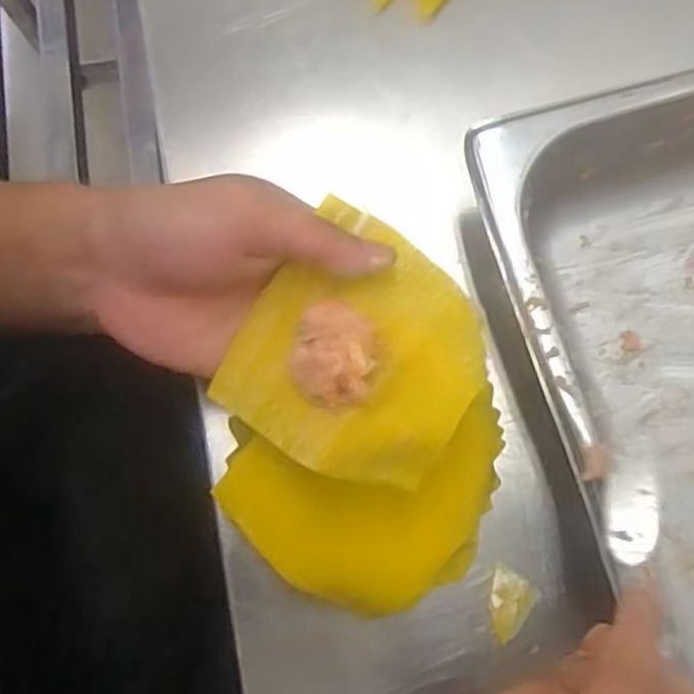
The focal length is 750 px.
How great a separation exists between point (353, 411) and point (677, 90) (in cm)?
21.4

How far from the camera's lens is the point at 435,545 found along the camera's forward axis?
33.4 cm

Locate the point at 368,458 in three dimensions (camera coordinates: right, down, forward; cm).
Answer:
(0.8, 4.1, 27.5)

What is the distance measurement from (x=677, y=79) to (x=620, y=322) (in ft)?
0.384

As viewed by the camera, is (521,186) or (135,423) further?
(135,423)

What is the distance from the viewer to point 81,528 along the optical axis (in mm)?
498

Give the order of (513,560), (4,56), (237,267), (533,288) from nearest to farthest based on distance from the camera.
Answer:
(237,267)
(533,288)
(513,560)
(4,56)

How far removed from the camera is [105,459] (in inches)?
20.00

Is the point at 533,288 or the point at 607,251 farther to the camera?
the point at 607,251

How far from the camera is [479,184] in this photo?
33.6 centimetres

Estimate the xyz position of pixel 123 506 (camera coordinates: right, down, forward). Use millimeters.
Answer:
(-148, 106, 503)

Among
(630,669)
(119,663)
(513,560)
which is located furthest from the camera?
(119,663)

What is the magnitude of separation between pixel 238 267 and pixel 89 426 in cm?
27.7

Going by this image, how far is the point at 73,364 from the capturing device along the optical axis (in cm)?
50.8

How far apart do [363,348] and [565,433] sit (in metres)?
0.100

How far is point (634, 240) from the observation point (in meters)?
0.387

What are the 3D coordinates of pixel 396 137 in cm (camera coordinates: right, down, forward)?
(4.4, -18.8, 67.2)

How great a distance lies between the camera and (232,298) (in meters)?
0.301

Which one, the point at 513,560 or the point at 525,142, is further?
the point at 513,560

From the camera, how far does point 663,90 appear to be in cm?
34.0

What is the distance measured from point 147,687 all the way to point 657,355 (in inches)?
13.99

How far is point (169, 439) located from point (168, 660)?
0.138 m

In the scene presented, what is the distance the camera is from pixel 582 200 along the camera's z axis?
1.257 feet
